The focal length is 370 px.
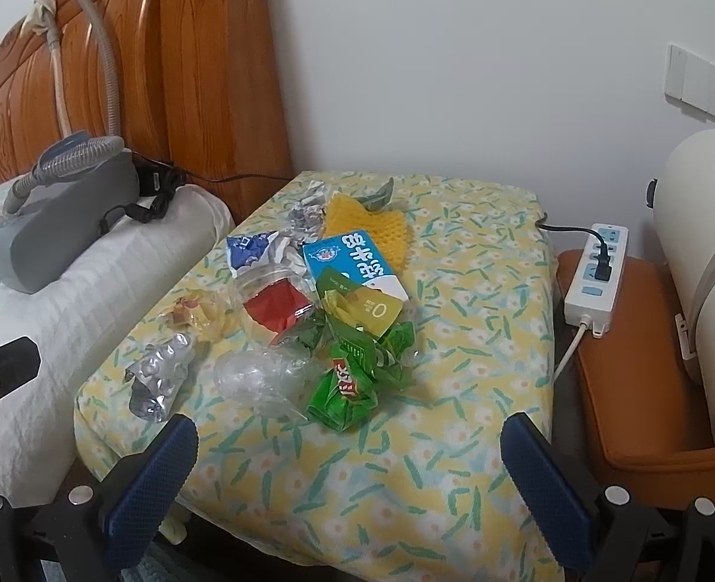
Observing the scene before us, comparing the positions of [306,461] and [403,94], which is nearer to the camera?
[306,461]

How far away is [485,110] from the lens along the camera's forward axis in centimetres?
49.1

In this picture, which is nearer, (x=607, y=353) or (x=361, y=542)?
(x=361, y=542)

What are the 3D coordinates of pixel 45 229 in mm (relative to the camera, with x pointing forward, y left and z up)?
(329, 386, 85)

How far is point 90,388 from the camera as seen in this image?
0.904 ft

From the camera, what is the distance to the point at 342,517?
192 millimetres

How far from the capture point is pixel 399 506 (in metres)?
0.196

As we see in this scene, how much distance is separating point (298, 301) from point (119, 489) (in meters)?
0.210

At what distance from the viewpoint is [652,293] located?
37.1cm

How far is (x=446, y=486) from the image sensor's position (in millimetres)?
203

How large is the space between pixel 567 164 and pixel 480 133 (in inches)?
5.88

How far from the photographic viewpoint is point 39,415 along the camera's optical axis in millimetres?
238

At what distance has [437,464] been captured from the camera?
21.6cm

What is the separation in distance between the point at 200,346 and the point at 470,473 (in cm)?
25.0

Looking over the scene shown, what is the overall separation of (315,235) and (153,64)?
401mm

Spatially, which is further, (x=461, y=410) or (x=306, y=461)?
(x=461, y=410)

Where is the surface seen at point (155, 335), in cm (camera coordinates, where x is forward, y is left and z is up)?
(32.6, 20.2, -4.2)

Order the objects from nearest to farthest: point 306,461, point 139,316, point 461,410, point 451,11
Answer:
point 306,461
point 461,410
point 139,316
point 451,11

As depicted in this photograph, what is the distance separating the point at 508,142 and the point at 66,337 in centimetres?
64.2

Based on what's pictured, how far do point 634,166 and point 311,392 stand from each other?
0.588 metres

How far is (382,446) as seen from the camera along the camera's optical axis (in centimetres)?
23.0

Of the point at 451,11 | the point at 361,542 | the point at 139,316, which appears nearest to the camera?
the point at 361,542

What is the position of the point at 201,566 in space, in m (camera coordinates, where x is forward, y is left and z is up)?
(0.334, 0.196, -0.343)
